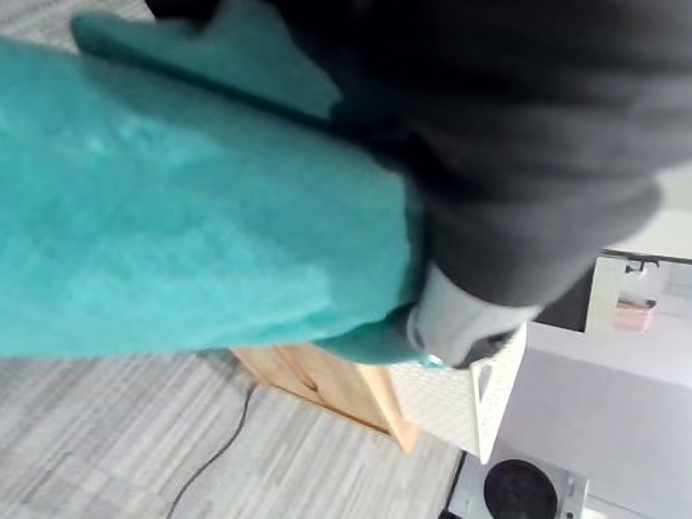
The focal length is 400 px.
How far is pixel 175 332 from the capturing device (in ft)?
0.26

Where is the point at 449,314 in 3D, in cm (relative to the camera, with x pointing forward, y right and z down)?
(8.4, 2.2, 1.2)

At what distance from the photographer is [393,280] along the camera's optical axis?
0.273 ft

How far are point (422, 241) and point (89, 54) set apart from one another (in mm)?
67

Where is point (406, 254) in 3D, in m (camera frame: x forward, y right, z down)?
(0.079, 0.012, -0.001)

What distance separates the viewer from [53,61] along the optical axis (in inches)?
2.38

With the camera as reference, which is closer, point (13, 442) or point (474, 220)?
point (474, 220)

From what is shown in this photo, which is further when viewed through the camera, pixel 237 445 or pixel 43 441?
pixel 237 445

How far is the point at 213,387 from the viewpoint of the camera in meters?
1.06

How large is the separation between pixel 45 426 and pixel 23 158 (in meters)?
0.88

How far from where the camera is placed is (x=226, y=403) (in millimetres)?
1123

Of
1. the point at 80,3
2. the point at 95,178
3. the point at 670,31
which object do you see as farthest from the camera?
the point at 80,3

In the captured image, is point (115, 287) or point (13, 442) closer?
point (115, 287)

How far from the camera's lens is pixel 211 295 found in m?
0.07

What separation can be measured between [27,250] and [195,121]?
0.03m

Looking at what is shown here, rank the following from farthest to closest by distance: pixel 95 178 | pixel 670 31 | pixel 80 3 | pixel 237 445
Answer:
pixel 237 445 → pixel 80 3 → pixel 95 178 → pixel 670 31

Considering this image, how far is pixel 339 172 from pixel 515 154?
31 mm

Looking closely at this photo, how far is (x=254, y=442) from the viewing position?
4.056 ft

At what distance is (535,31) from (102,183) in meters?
0.07

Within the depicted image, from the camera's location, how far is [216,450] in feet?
3.66

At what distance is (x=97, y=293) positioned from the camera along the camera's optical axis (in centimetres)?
6.9

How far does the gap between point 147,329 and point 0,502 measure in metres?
0.90

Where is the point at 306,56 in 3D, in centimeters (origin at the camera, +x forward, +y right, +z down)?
(7.1, -0.7, -3.7)
